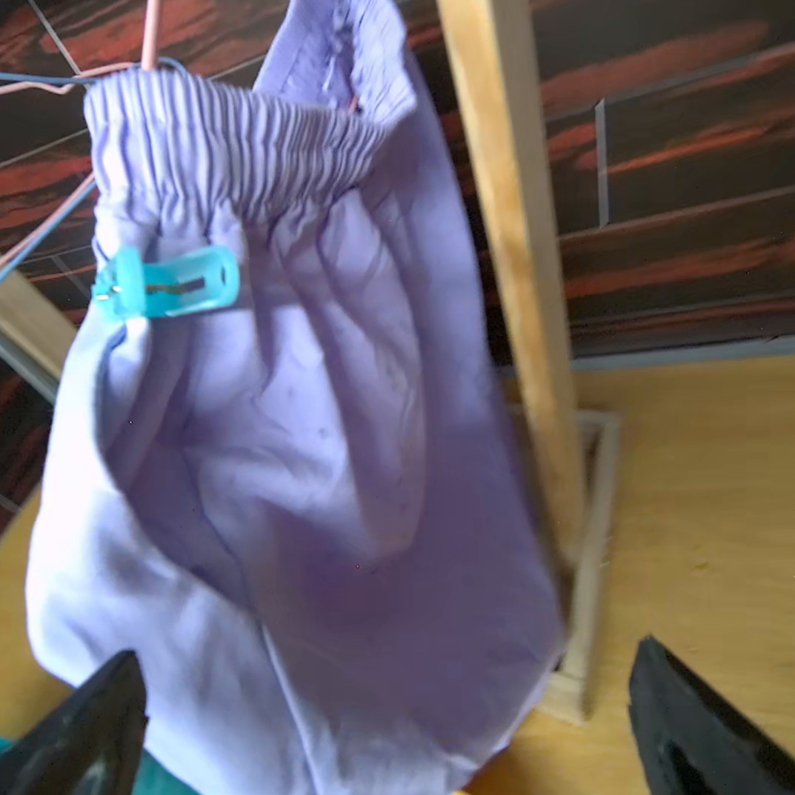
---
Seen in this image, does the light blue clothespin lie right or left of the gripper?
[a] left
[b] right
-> a
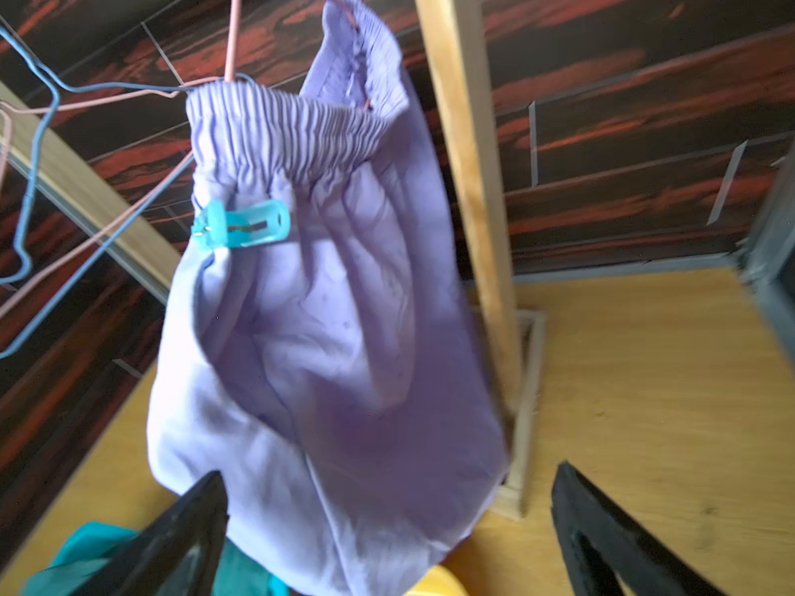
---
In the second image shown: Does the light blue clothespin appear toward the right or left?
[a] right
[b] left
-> b
